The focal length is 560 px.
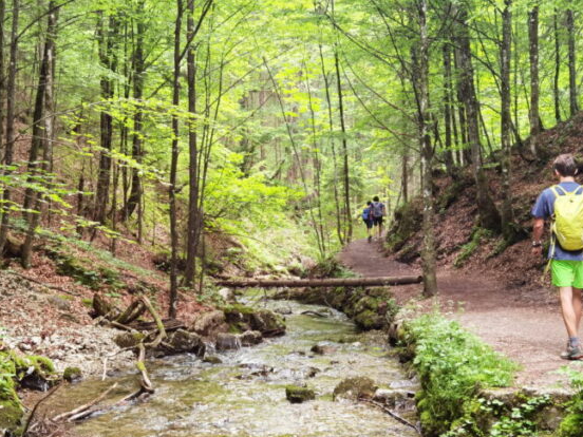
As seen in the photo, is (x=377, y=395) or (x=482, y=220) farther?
(x=482, y=220)

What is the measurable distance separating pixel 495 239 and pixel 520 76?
35.6ft

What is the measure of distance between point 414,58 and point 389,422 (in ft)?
33.1

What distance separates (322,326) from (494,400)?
11.0 m

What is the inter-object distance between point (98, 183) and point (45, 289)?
23.4ft

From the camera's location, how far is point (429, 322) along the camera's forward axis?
33.4ft

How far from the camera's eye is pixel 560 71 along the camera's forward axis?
2760 cm

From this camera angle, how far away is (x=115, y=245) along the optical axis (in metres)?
19.9

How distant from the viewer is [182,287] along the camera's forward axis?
17.5 metres

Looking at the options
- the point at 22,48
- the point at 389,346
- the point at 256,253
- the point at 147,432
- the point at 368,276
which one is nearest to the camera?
the point at 147,432

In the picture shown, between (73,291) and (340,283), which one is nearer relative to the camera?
(73,291)

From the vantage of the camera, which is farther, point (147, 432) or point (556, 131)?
point (556, 131)

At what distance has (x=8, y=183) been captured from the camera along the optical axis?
7.41 meters

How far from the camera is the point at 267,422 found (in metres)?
7.91

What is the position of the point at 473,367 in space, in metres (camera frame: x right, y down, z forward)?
(2.26, 1.90, 7.20)

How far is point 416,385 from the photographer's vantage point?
9484mm

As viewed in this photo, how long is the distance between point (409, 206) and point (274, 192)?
440 inches

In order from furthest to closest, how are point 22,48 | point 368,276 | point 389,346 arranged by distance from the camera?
point 368,276 → point 22,48 → point 389,346

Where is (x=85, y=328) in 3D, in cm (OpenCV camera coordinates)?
(-477, 255, 1214)

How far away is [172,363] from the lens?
11837 millimetres

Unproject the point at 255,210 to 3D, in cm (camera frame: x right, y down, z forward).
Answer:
(-152, -27, 2233)

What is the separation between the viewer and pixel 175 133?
1532 cm

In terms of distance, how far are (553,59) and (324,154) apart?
10.3 metres
